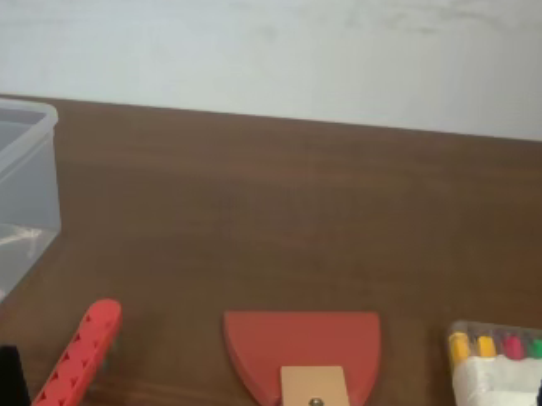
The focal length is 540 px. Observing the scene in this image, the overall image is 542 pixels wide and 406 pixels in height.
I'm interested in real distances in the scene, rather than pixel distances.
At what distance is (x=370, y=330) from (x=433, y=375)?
0.044 m

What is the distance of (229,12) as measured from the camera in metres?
0.578

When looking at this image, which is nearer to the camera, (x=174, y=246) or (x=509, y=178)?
(x=174, y=246)

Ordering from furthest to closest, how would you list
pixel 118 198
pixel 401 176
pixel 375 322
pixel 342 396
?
pixel 401 176 → pixel 118 198 → pixel 375 322 → pixel 342 396

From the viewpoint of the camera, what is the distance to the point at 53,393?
267mm

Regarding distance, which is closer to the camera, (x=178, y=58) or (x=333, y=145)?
(x=333, y=145)

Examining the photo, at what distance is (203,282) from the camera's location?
377 mm

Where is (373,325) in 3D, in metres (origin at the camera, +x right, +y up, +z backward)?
(0.064, -0.076, -0.336)

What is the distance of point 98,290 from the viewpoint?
364 millimetres

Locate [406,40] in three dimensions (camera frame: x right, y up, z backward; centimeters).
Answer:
(14.6, 17.4, -56.6)

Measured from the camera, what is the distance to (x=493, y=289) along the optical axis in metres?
0.382

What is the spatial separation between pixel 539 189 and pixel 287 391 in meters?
0.353

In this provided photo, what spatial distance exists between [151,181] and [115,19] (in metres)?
0.230

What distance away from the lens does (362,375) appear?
0.992 feet

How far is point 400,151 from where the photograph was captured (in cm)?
56.8

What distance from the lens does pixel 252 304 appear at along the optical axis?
0.361 meters

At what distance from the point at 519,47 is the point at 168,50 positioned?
1.264 feet

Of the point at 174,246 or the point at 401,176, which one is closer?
the point at 174,246

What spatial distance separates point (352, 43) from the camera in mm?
576

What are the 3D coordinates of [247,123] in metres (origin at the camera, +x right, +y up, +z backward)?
(-0.026, 0.091, -0.610)

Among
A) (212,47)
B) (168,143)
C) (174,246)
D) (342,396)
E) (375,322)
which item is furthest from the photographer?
(212,47)

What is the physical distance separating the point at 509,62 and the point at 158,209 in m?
0.398

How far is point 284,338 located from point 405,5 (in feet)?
1.268
